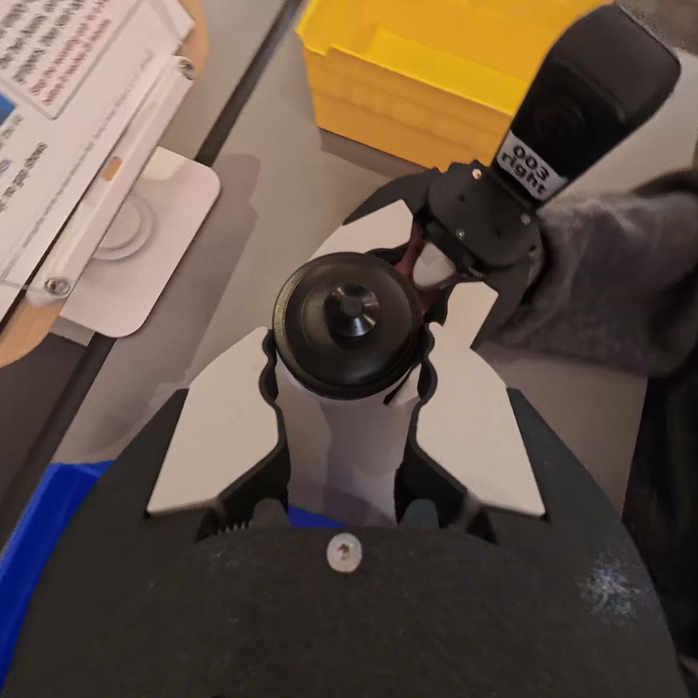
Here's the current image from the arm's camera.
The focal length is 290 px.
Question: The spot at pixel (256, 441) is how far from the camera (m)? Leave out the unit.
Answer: 0.073

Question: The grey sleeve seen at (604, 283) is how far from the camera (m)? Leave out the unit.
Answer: 0.297

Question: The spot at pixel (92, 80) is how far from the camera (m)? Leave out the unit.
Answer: 0.195

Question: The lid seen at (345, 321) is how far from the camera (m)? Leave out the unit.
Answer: 0.109

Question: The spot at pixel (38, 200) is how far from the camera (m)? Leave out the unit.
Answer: 0.185

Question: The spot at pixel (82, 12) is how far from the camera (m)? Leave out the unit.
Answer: 0.186

